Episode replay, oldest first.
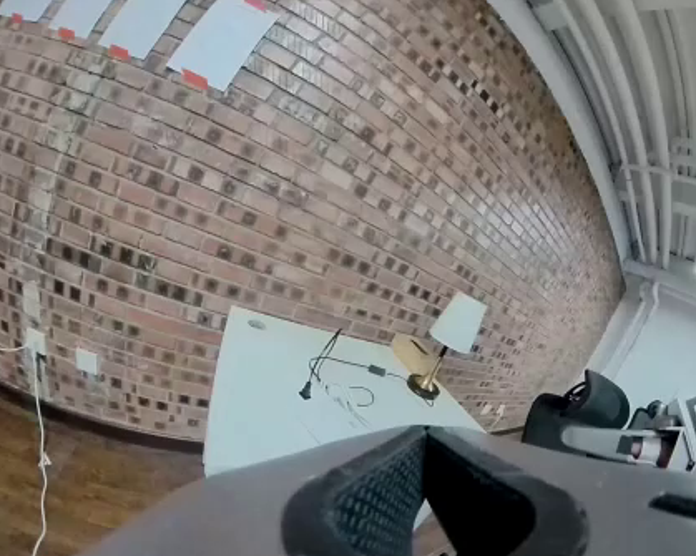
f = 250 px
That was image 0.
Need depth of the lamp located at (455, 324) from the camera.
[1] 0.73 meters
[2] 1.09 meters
[1]
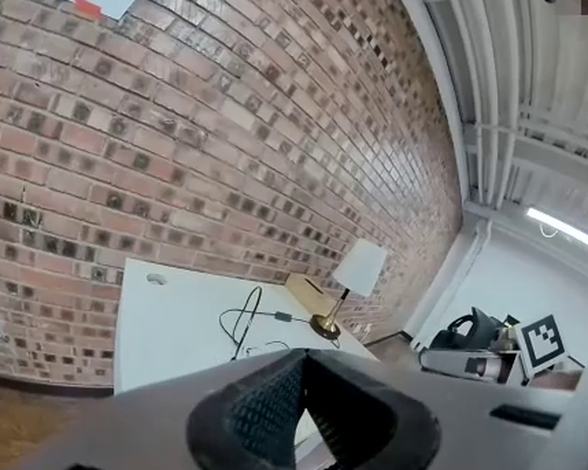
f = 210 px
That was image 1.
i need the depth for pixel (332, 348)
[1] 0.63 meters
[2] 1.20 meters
[1]
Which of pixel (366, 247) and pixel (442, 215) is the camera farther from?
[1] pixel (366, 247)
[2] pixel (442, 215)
[2]
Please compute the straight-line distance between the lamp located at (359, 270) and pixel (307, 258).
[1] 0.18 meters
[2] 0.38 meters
[2]
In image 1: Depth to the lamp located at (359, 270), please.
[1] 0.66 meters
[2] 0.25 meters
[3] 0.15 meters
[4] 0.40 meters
[1]
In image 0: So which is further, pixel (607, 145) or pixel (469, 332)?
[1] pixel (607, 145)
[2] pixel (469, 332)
[1]
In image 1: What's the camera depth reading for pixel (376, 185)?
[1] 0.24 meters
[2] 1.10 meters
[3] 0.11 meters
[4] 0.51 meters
[2]
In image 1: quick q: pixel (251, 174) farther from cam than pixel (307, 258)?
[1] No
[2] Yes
[1]
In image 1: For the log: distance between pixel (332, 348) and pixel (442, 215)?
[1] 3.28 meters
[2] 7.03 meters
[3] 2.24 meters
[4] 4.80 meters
[3]
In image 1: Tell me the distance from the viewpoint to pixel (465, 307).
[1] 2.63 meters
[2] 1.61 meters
[1]
